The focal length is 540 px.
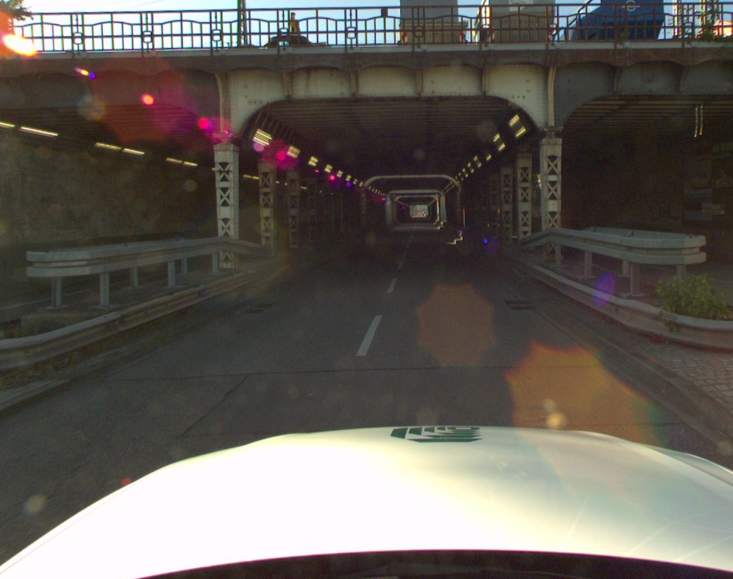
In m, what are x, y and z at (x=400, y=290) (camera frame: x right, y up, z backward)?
(0.86, -0.01, -12.70)

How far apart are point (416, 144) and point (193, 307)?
13.8m

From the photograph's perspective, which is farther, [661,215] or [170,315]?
[661,215]

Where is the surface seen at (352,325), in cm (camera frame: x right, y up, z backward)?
(-18, -53, -870)

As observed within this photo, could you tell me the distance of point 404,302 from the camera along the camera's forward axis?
11.0m

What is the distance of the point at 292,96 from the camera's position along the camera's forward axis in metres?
12.9

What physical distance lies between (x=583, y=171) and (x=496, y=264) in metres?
14.9

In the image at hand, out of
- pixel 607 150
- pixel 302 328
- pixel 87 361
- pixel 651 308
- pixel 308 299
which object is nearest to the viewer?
pixel 651 308

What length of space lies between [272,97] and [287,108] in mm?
1026

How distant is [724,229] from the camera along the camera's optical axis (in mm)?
15176

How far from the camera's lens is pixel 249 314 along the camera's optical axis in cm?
1068

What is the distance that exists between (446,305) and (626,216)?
16.7 m

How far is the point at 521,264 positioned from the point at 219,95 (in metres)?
8.70

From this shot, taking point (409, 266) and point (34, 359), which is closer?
point (34, 359)

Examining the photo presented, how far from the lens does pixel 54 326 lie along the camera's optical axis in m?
7.19

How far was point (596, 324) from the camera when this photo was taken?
735 centimetres

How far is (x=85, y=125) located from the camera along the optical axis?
1639cm

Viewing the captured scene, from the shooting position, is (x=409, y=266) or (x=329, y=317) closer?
(x=329, y=317)

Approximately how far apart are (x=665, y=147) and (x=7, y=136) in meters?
20.8

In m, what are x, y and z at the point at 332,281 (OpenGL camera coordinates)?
(-0.87, 0.26, -15.53)

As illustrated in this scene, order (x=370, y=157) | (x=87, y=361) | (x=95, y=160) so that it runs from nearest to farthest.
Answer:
(x=87, y=361) < (x=95, y=160) < (x=370, y=157)

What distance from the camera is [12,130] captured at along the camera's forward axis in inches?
571

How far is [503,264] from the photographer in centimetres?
1726
